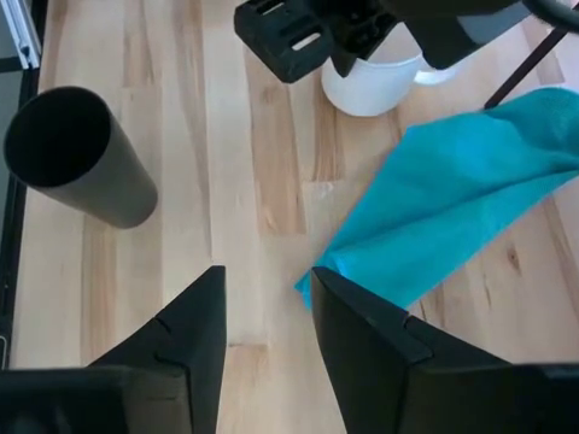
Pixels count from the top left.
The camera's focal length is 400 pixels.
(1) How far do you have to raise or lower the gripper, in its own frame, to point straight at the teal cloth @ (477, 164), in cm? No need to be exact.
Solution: 2cm down
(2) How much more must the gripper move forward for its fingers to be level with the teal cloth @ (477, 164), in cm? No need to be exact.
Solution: 24cm
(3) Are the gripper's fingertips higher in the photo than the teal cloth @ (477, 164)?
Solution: No
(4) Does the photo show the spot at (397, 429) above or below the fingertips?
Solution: Below
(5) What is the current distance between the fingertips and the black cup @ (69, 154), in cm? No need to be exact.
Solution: 26cm
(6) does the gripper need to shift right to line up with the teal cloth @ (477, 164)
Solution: Yes
